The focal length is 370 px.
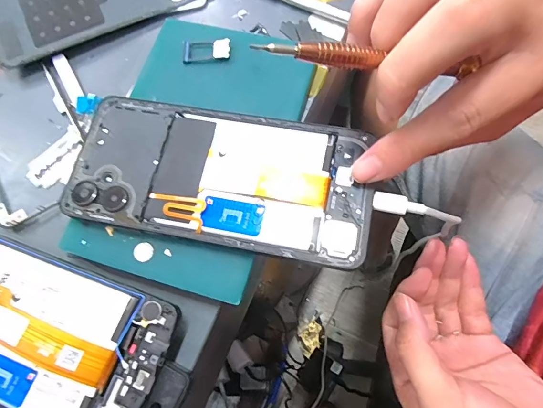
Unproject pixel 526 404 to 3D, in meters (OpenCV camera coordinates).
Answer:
(0.158, 0.125, 0.232)

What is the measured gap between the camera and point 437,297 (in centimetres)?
27.2

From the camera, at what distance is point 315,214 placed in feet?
0.637

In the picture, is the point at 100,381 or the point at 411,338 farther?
the point at 411,338

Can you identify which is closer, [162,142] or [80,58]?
[162,142]

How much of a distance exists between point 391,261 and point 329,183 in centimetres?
73.3

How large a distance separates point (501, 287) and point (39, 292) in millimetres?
442

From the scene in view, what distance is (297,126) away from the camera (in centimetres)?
21.0

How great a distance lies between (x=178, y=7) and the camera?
274mm

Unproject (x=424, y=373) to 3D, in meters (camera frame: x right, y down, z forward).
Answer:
(0.093, 0.102, 0.226)

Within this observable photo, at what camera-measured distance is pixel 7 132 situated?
0.254 metres

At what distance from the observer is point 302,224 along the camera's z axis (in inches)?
7.63

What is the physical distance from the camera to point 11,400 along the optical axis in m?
0.175

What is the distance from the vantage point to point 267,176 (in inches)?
7.85

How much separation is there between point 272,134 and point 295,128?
1.3 cm

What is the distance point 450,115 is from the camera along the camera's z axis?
0.538 feet

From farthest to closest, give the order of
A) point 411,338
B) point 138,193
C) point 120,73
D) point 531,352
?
1. point 531,352
2. point 120,73
3. point 411,338
4. point 138,193

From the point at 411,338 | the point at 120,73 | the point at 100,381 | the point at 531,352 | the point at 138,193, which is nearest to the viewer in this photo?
the point at 100,381

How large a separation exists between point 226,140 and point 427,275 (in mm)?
160

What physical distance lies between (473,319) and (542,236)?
0.209 metres

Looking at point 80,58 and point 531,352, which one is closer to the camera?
point 80,58

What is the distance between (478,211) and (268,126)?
328 mm

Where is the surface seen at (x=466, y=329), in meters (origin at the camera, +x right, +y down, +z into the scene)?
(0.141, 0.090, 0.269)
